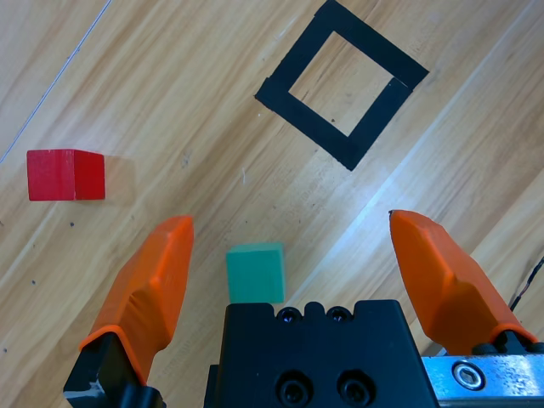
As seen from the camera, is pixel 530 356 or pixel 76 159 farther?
pixel 76 159

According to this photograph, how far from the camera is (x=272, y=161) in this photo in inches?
11.14

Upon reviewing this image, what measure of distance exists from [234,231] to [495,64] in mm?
252

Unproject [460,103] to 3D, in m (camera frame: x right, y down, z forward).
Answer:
(0.153, -0.084, 0.268)

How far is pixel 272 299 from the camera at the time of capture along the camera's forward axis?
9.66 inches

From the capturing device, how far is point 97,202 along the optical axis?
0.978ft

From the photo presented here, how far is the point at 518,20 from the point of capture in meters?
0.262

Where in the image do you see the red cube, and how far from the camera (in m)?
(65, 173), 0.256 m

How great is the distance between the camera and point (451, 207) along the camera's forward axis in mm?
272

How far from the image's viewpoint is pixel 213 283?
29.1 centimetres

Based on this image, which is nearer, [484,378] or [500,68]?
[484,378]

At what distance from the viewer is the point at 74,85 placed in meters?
0.296

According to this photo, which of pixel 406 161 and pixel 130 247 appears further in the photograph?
pixel 130 247

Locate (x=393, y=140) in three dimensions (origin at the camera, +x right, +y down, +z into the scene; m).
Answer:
(0.100, -0.054, 0.274)

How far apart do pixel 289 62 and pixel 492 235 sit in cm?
21.9

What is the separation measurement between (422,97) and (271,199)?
0.148 meters

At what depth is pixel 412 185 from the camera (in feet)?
0.898

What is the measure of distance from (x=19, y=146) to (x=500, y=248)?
427mm
